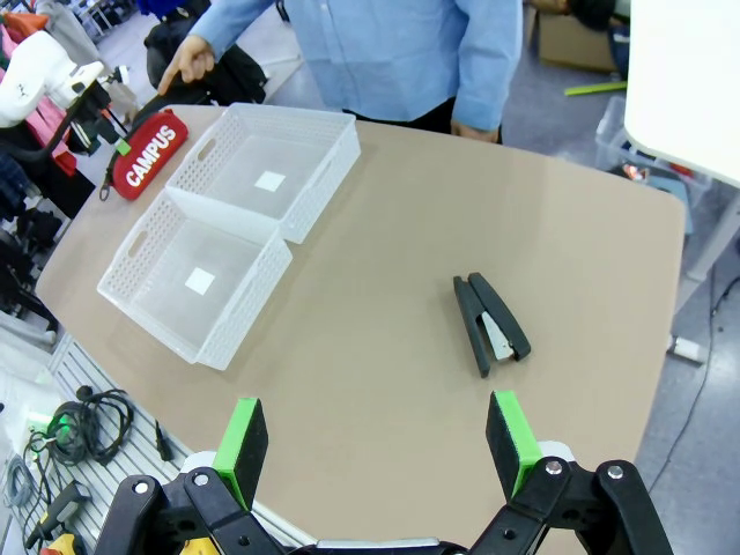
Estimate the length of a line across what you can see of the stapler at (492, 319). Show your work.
True size ≈ 5.3 cm
Edge pixels: (466, 328), (510, 313)
Size in pixels = √((510 − 466)² + (328 − 313)²) = 46 px
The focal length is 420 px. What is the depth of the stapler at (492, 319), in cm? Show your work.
Distance = focal length × true size ÷ size in pixels = 420 × 5.3 ÷ 46 = 48.4 cm
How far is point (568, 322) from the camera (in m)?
0.455
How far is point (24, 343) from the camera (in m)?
1.591
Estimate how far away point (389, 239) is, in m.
0.575
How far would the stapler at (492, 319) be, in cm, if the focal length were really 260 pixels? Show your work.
Distance = focal length × true size ÷ size in pixels = 260 × 5.3 ÷ 46 = 30.0 cm
